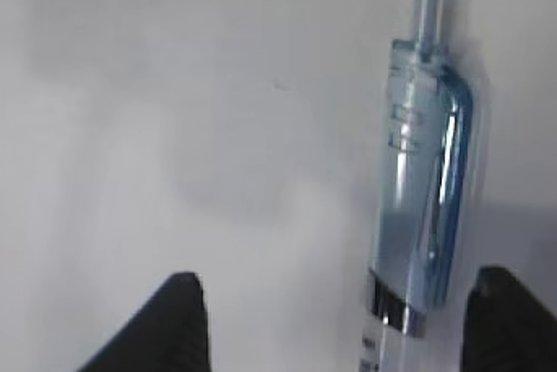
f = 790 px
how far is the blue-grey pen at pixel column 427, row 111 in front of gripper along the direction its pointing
1.2 in
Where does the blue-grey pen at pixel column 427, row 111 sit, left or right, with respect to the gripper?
Right
